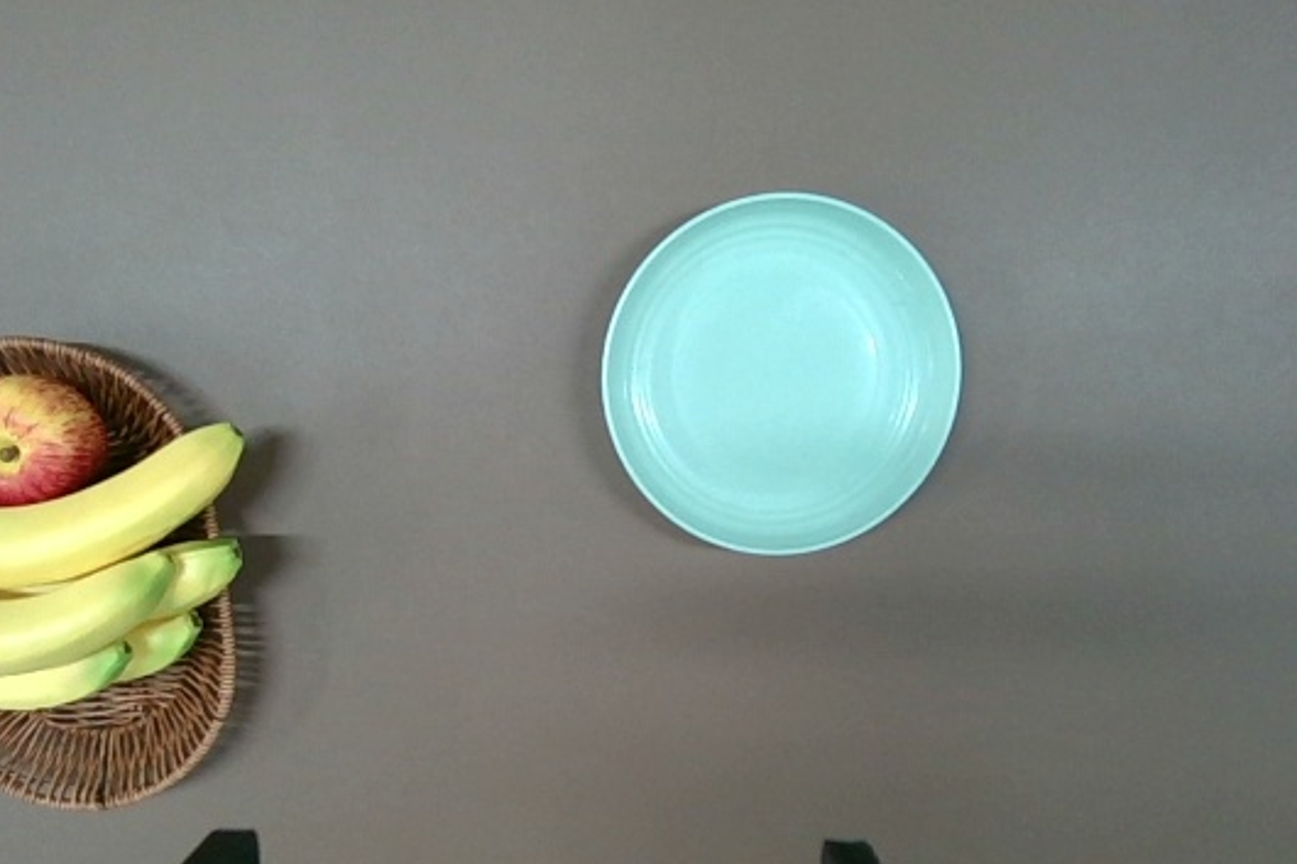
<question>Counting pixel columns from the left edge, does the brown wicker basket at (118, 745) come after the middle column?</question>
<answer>No</answer>
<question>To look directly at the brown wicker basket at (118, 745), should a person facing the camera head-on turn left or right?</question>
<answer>Right</answer>
